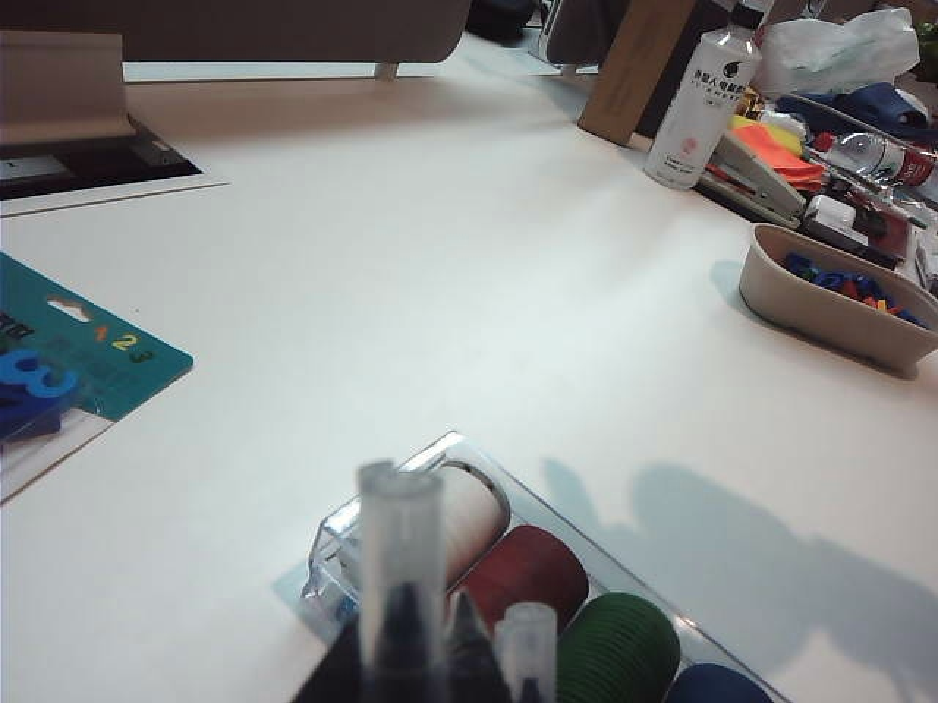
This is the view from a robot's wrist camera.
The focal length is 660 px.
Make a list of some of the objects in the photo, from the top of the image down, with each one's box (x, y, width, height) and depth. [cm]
- clear plastic bottle: [645, 0, 119, 189]; 67.0 cm
- brown cardboard box: [579, 0, 116, 145]; 75.9 cm
- white plastic bag: [753, 9, 166, 89]; 136.7 cm
- orange sticky note: [733, 123, 91, 64]; 84.4 cm
- gray stapler: [699, 132, 107, 96]; 77.4 cm
- clear plastic bottle: [825, 133, 113, 68]; 113.0 cm
- beige plastic tray: [739, 224, 199, 147]; 54.1 cm
- clear plastic box: [302, 432, 488, 271]; 23.3 cm
- white thread spool: [437, 464, 73, 122]; 25.0 cm
- dark red thread spool: [454, 524, 135, 107]; 23.8 cm
- green thread spool: [557, 593, 123, 110]; 22.3 cm

